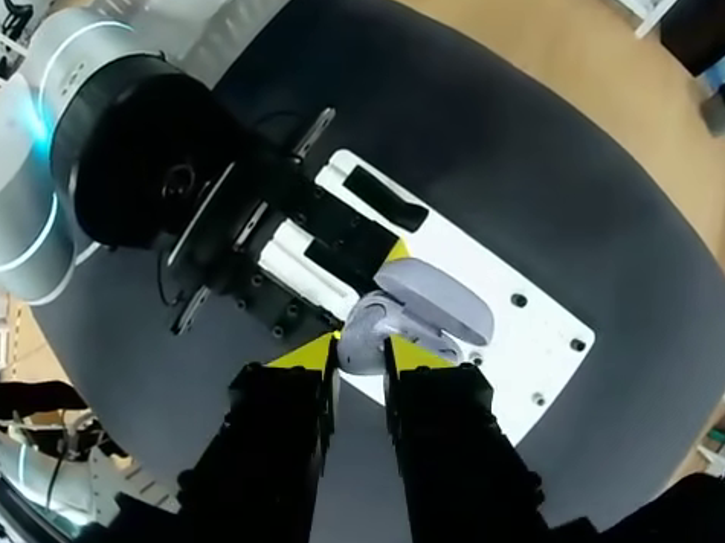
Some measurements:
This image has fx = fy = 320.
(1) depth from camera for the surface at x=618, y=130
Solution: 92.2cm
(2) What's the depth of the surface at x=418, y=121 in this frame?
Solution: 26.2cm
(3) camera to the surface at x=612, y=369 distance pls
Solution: 25.1cm
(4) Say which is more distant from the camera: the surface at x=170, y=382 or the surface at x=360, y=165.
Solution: the surface at x=170, y=382
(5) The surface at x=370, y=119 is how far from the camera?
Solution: 26.6cm
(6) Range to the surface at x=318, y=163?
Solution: 27.1cm
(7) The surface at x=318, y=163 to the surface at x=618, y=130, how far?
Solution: 135.3cm
